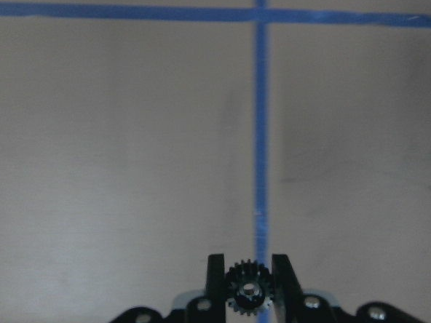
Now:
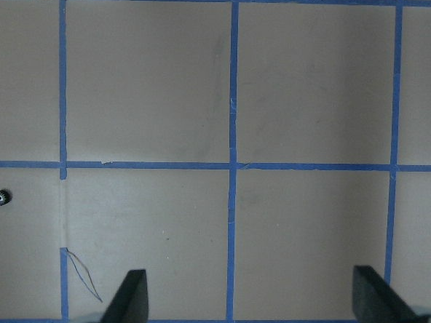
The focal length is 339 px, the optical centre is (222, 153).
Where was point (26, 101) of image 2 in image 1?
out of view
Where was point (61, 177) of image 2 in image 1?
out of view
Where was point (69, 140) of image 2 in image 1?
out of view
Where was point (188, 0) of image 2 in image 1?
[171, 20]
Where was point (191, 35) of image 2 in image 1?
[178, 88]
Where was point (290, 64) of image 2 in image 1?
[370, 141]
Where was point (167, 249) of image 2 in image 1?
out of view
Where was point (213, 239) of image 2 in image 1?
out of view
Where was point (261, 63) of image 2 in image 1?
[314, 141]
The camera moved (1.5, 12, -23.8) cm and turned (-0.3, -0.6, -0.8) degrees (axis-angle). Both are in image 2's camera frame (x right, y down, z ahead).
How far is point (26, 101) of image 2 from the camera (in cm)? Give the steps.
In image 1: out of view, so can't triangulate
Estimated depth: about 48.3 cm
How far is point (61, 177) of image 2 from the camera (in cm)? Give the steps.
In image 1: out of view, so can't triangulate
Estimated depth: about 49.2 cm
